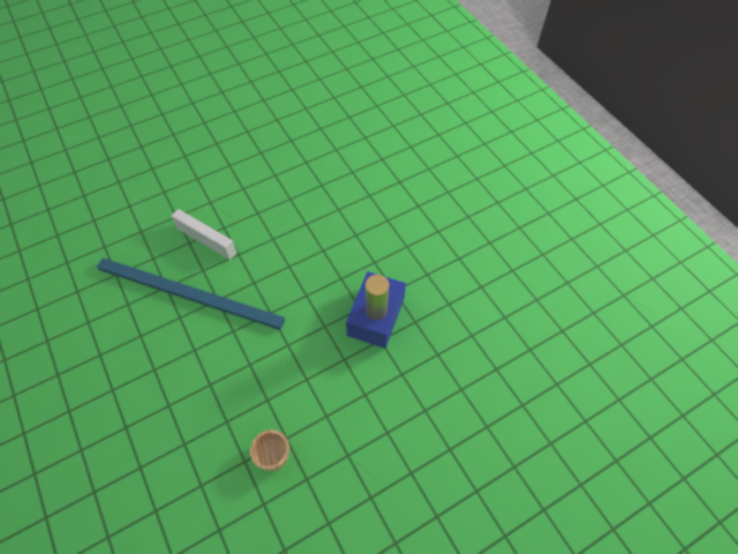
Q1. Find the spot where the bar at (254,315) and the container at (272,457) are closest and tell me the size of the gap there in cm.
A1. Around 10.7 cm

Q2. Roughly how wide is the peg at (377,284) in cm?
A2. Around 2.1 cm

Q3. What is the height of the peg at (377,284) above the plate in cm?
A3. Around 5.1 cm

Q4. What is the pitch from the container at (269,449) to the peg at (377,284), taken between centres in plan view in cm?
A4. Around 16.1 cm

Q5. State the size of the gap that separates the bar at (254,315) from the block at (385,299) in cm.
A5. Around 6.6 cm

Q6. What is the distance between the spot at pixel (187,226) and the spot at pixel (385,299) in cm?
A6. Around 24.7 cm

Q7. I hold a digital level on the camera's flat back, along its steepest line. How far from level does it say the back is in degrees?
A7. Around 31 deg

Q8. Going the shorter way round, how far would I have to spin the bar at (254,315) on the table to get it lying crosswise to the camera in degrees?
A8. Around 19 deg

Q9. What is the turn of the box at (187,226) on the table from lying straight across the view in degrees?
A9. Around 33 deg

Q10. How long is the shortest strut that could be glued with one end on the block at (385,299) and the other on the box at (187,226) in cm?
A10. Around 15.0 cm

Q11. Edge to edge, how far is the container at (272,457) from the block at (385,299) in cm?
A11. Around 11.8 cm

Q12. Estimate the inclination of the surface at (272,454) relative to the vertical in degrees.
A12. Around 90 deg

